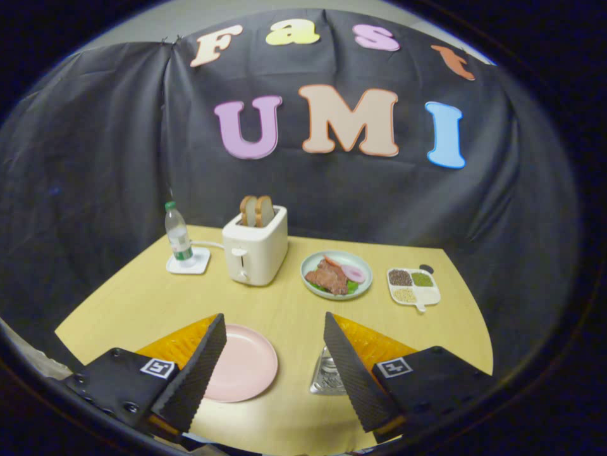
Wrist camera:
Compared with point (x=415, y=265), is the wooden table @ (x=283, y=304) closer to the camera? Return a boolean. True
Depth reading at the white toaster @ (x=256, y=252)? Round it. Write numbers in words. Forty-five centimetres.
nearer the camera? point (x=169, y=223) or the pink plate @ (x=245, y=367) The pink plate @ (x=245, y=367).
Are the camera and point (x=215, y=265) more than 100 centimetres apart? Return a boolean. False
